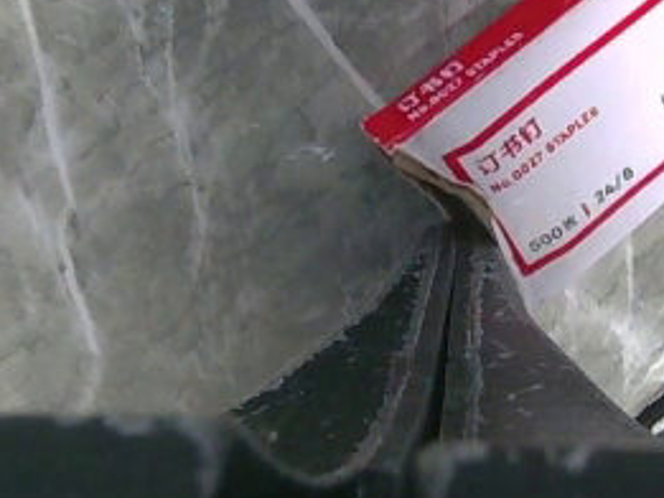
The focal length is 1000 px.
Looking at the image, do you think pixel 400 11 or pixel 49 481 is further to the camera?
pixel 400 11

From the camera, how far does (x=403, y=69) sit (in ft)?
0.446

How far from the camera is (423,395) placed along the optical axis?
8.8cm

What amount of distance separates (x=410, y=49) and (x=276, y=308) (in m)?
0.042

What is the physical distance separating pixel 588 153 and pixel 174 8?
0.060 metres

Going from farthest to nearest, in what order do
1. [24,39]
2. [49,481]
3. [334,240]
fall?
[334,240], [24,39], [49,481]

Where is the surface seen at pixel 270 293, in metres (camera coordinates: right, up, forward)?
(-0.008, -0.006, 0.147)

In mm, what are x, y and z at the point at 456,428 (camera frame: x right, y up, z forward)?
(10, -14, 81)

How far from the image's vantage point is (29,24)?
11.7cm

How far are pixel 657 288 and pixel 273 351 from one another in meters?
0.071

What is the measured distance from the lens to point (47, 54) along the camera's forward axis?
0.120 m

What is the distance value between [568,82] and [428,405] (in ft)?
0.206

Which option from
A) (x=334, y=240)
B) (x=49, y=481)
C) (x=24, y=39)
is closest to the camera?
(x=49, y=481)

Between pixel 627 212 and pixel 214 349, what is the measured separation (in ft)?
0.208

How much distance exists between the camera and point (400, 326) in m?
0.105

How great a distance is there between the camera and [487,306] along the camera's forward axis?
0.362 feet

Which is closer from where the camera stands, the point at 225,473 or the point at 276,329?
the point at 225,473

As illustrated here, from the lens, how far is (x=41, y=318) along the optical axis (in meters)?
0.136

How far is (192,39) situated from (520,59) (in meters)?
0.042

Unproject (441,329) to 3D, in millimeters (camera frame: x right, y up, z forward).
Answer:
(12, -8, 104)

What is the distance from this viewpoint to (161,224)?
135 mm

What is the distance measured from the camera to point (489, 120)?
131mm

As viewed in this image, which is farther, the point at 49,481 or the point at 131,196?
the point at 131,196
